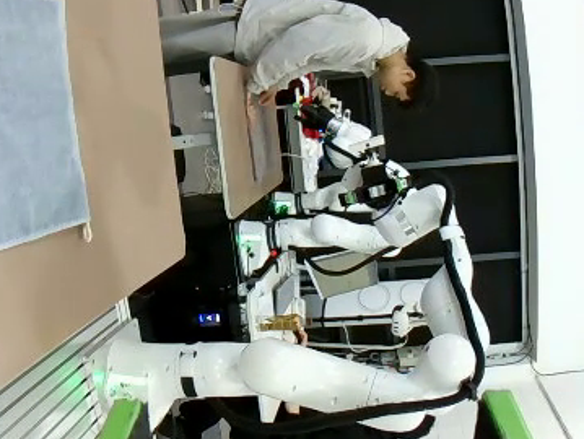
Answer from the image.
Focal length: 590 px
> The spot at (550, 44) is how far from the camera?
approximately 4.335 metres
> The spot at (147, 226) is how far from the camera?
approximately 1.087 metres
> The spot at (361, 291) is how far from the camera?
approximately 3.902 metres
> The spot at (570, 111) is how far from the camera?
approximately 4.414 metres
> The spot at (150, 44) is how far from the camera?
approximately 1.160 metres
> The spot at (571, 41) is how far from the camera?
approximately 4.306 metres
